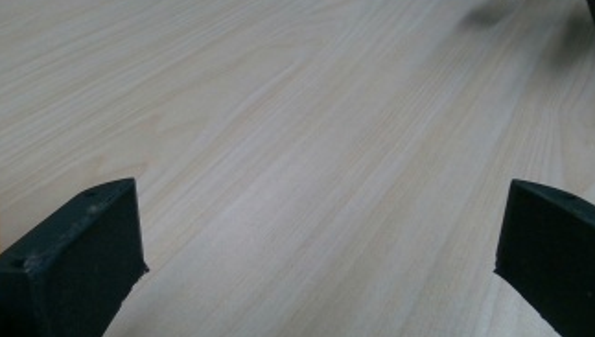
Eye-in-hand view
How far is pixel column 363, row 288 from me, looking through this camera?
around 14.5 cm
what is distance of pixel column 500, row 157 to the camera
around 19.2 cm
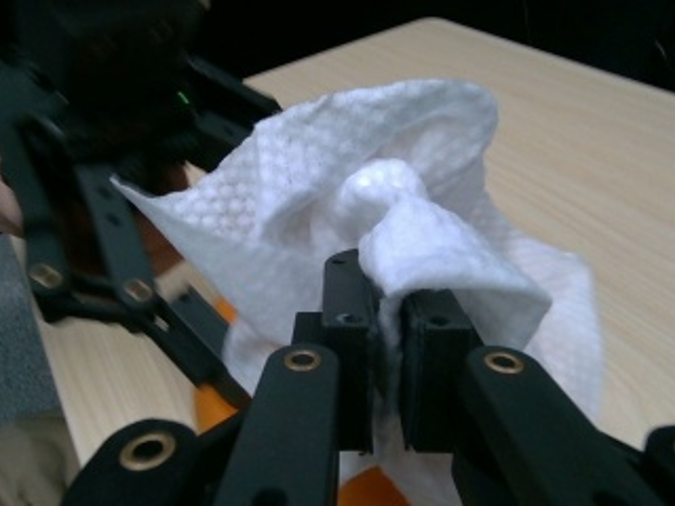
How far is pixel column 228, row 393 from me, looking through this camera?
around 13.1 cm
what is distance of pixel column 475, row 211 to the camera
around 12.0 cm
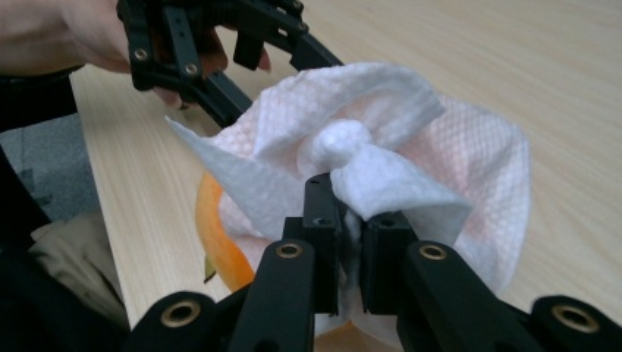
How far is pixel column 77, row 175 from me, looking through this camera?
around 116.4 cm
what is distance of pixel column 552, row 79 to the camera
around 27.6 cm
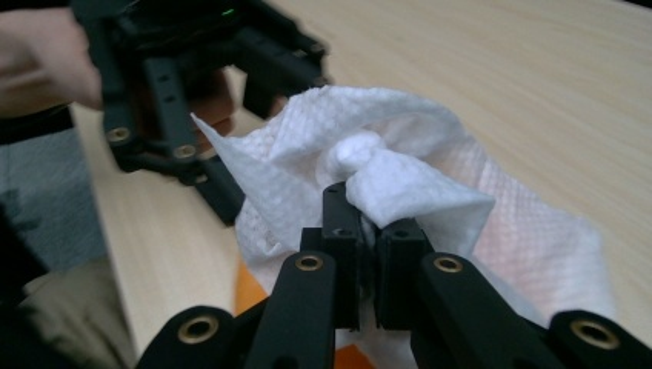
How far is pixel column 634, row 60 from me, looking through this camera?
around 32.7 cm
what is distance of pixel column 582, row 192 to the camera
around 23.3 cm
